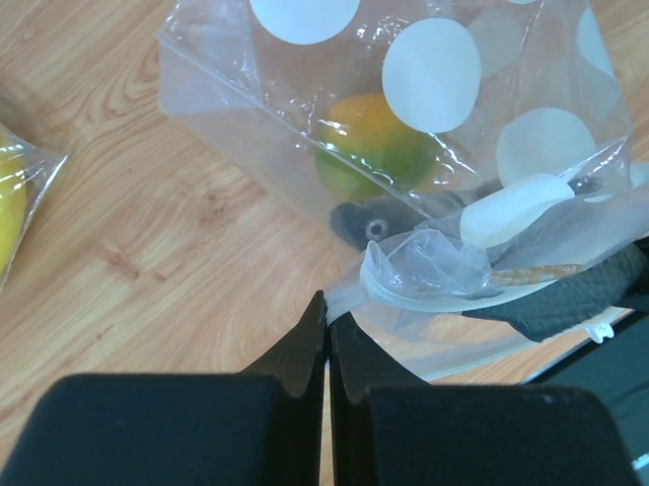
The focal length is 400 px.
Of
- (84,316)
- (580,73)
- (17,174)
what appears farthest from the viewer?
(84,316)

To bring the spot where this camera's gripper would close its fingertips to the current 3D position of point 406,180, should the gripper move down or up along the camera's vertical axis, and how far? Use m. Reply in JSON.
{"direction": "up", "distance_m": 0.069}

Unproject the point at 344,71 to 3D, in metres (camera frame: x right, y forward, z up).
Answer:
(0.009, 0.275, 0.122)

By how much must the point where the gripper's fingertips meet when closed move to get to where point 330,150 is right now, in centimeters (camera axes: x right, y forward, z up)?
(0.0, 13.8, 9.0)

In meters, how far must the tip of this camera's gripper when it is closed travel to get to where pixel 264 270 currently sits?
0.170

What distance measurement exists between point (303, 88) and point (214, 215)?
0.114 meters

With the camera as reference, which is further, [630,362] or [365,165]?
[630,362]

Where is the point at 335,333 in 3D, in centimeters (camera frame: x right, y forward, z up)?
(0.1, 10.0, -2.2)

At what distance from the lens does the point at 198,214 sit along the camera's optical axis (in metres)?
0.300

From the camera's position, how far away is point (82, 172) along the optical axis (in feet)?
0.958

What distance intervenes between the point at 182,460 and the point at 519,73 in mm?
316

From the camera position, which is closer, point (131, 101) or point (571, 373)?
point (131, 101)

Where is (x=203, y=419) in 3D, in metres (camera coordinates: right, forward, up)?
(-0.010, 0.030, -0.013)

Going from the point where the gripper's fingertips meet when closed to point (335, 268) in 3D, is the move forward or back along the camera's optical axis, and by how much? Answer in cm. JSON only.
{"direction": "forward", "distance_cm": 16.2}

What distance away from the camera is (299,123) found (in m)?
0.284

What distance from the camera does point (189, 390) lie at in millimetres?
32

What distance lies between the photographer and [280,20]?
0.264 m

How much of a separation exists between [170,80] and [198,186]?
0.076m

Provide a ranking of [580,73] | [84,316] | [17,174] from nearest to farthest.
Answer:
1. [17,174]
2. [580,73]
3. [84,316]

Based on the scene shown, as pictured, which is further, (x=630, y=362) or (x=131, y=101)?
(x=630, y=362)

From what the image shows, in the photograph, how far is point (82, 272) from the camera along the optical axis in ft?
1.019

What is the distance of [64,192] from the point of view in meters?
0.295

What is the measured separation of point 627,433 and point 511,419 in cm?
42.4

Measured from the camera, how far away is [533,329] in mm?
160

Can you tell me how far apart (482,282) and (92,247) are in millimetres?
290

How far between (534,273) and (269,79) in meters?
0.219

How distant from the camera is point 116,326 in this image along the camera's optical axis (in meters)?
0.322
